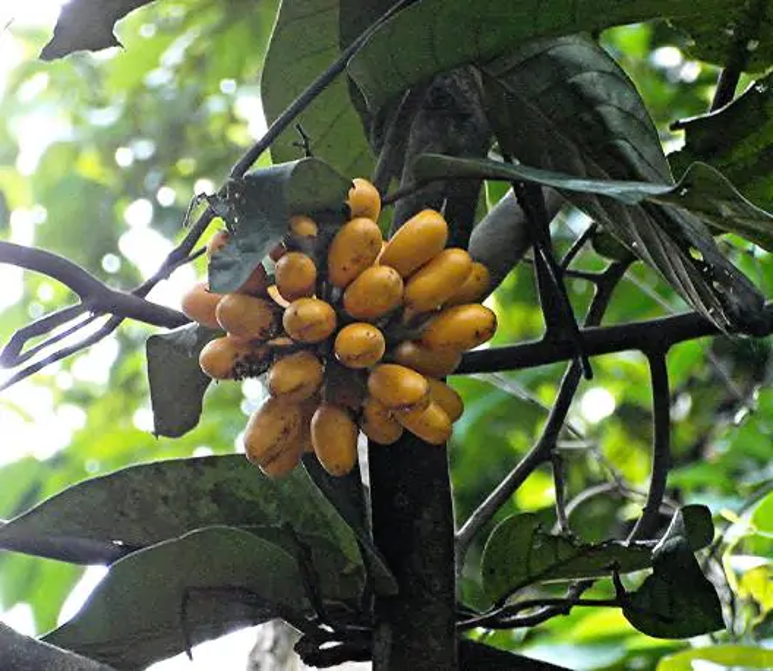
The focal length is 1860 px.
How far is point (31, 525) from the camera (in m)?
0.717
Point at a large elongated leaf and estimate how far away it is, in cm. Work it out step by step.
Location: (605, 147)
Edges: (514, 53), (751, 328)
Apparent span = √((751 - 514)² + (328 - 53)²) = 363 px
True span ≈ 14.1 cm
Depth = focal length × true span / apparent span = 1860 × 14.1 / 363 = 72.2 cm
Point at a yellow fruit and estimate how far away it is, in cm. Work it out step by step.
Location: (334, 438)
Edges: (327, 403), (341, 473)
Apparent span = √((341 - 327)² + (473 - 403)²) = 71 px
True span ≈ 2.6 cm
Depth = focal length × true span / apparent span = 1860 × 2.6 / 71 = 68.1 cm
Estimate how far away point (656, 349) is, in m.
0.873
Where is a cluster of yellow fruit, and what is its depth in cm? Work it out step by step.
Location: (347, 334)
Edges: (215, 378), (482, 264)
Apparent span = √((482 - 215)² + (378 - 264)²) = 290 px
True span ≈ 10.4 cm
Depth = focal length × true span / apparent span = 1860 × 10.4 / 290 = 66.7 cm
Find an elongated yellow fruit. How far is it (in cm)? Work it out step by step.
Location: (460, 328)
Edges: (422, 340), (495, 317)
Apparent span = √((495 - 422)² + (340 - 317)²) = 77 px
True span ≈ 2.8 cm
Depth = focal length × true span / apparent span = 1860 × 2.8 / 77 = 67.6 cm
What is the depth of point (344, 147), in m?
0.864
